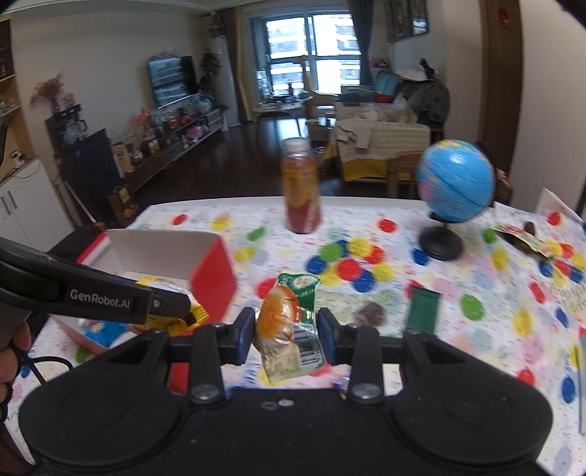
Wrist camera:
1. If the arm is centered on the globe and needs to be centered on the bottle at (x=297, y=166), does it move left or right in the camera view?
left
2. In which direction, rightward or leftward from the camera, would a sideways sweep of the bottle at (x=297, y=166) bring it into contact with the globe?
rightward
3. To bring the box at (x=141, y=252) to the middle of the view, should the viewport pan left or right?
left
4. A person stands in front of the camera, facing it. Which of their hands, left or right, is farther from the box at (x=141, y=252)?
left
